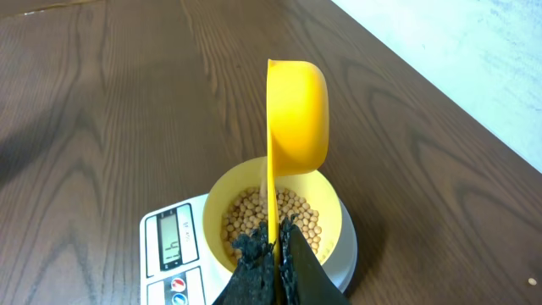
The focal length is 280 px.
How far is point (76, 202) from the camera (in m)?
0.347
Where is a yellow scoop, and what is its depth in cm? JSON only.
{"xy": [298, 107], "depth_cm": 12.7}
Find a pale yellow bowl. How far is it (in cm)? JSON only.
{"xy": [309, 185], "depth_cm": 27.1}
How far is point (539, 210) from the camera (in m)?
0.314
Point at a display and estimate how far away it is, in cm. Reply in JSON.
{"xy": [168, 221], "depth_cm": 30.7}
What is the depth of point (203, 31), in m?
0.606
